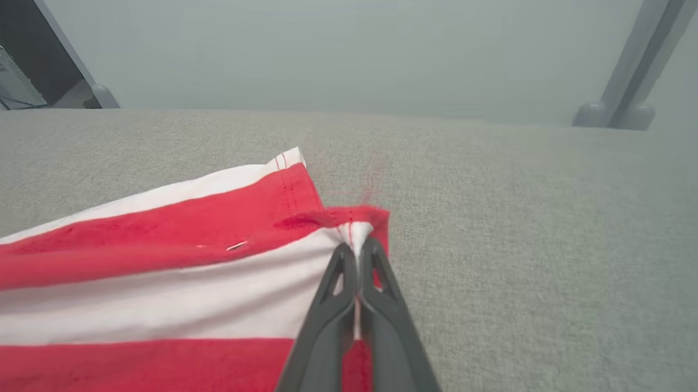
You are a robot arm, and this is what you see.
The distance from the camera to pixel x=615, y=170 is 21.6 centimeters.
The direct distance between pixel x=492, y=89 and pixel x=7, y=187 works out to 60.3 centimeters.
The depth of pixel x=509, y=71 exceeds that of pixel x=188, y=175 by 25.2 centimeters.
